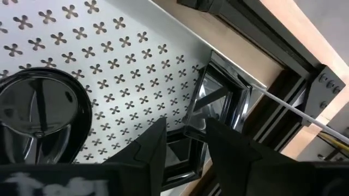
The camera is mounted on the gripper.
Query: fingertips to the rounded plate at (40, 119), full move in tool frame pls
I need it in metres. Roughly is fine.
Result: You'd move 0.09 meters to the left, 0.01 meters up and 0.00 meters back.
Query: Check whether the glossy square plate at (214, 103) sits less than 0.03 meters away from the jaw tips. True or false?
Result: false
